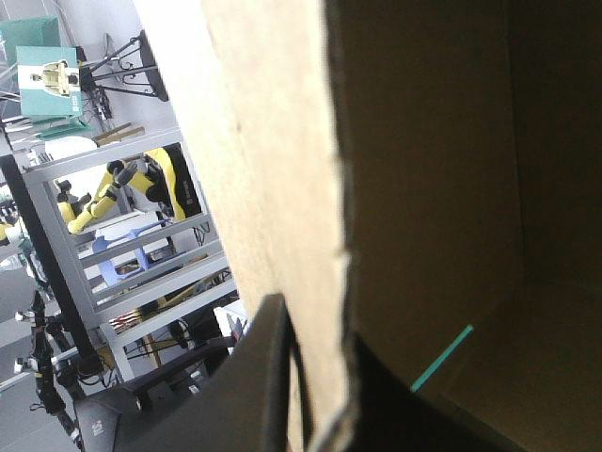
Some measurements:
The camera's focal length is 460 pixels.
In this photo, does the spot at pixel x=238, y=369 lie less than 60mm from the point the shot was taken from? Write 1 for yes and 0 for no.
0

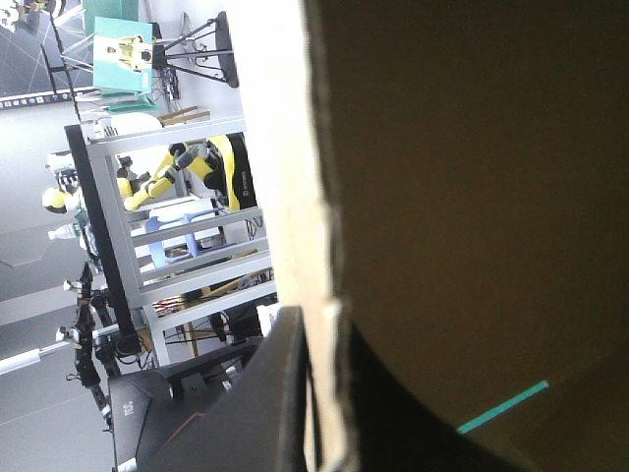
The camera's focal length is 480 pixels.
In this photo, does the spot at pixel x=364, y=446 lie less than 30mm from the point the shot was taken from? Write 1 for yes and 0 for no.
0

